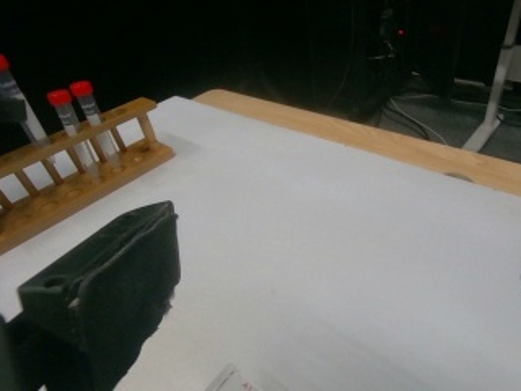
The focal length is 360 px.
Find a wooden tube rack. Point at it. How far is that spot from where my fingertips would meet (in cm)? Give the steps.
Where the fingertips would meet: at (341, 215), depth ≈ 11.2 cm
Wooden tube rack: at (0, 230), depth ≈ 39.3 cm
Ahead = object depth − fingertip depth = 39.3 − 11.2 = 28.1 cm
Right of the fingertips ≈ -35.9 cm
Down from the fingertips ≈ 3.4 cm
Total distance = √(ahead² + right² + down²) = √(28.1² + (-35.9)² + 3.4²) = 45.7 cm
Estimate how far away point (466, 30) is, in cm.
192.3
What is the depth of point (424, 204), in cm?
39.4
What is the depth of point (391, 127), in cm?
179.1
